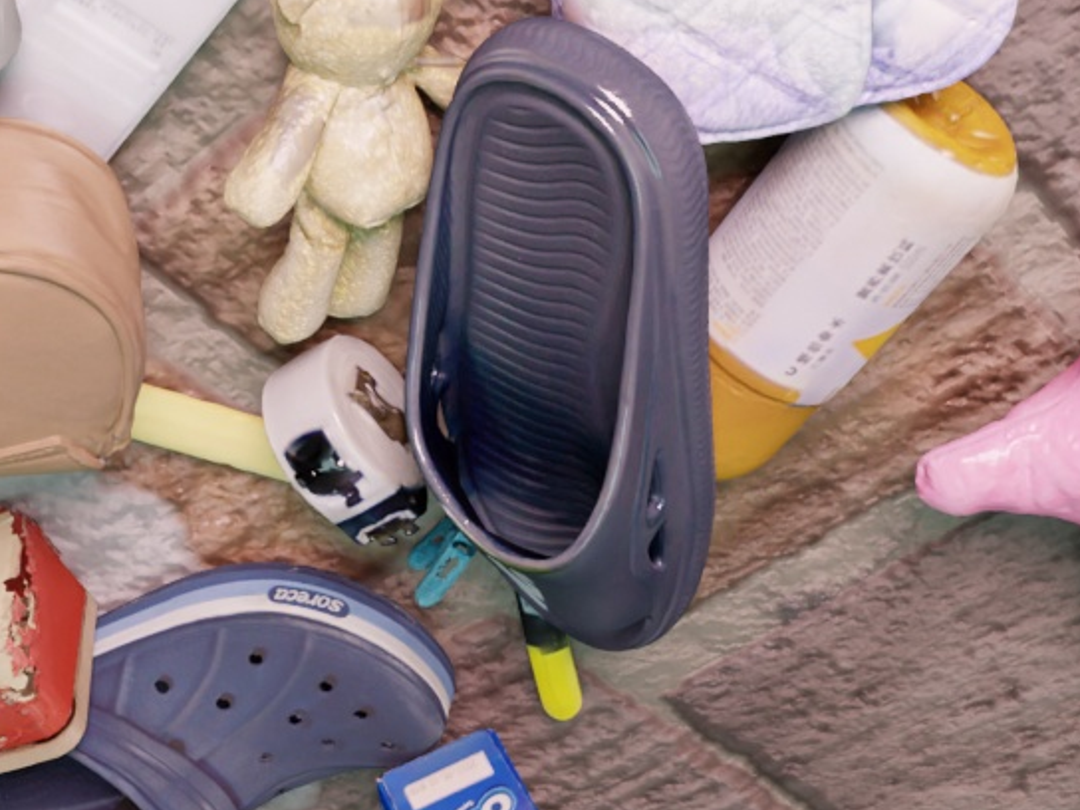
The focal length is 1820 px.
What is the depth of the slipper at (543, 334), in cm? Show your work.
Opposite edges: (563, 19), (563, 634)
Physical size parallel to the image plane ≈ 20.3 cm
Size in pixels = 634 - 19 = 615 px
Depth = focal length · physical size / size in pixels = 1820 · 20.3 / 615 = 60.1 cm
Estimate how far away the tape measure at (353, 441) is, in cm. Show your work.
Opposite edges: (351, 337), (351, 540)
Physical size parallel to the image plane ≈ 7.4 cm
Size in pixels = 540 - 337 = 203 px
Depth = focal length · physical size / size in pixels = 1820 · 7.4 / 203 = 66.3 cm
